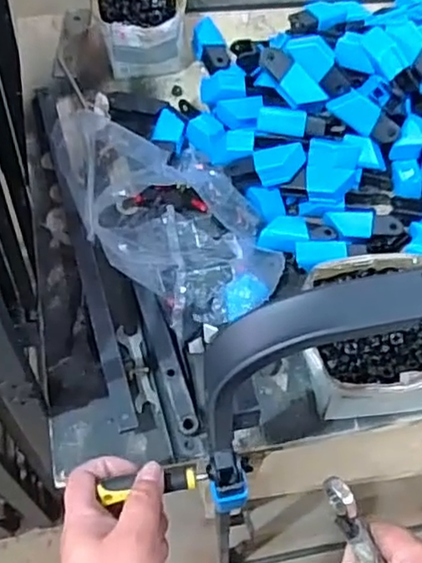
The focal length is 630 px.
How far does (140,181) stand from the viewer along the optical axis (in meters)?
0.696

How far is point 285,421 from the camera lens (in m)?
0.628

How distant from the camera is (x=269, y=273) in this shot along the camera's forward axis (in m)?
0.662

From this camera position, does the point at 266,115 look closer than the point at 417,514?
Yes

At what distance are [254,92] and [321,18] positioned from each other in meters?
0.143

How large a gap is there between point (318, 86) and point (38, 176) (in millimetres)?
340

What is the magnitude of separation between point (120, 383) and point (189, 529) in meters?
0.729

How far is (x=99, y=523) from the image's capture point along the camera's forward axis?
1.412 ft

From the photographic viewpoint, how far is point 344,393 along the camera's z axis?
57.1 cm

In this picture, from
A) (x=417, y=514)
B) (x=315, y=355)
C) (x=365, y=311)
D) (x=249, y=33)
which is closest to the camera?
(x=365, y=311)

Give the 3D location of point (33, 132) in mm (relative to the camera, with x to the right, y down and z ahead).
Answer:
(-215, -179, 779)

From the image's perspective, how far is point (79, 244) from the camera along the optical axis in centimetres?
68.7

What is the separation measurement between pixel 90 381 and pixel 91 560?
0.228 meters

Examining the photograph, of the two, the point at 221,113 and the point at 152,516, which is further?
the point at 221,113

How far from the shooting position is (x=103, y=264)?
0.686m

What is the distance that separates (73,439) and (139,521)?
21.0 centimetres

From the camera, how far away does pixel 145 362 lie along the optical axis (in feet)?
2.118

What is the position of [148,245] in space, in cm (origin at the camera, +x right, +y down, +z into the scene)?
(-6.7, -3.8, 67.9)

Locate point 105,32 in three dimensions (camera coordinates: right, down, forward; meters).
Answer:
(-0.126, -0.298, 0.773)

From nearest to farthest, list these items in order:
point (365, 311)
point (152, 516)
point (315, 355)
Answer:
point (365, 311)
point (152, 516)
point (315, 355)

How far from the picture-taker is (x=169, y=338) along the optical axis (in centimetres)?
64.2

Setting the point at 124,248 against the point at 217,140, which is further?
the point at 217,140

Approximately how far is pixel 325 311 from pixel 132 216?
40.8 centimetres
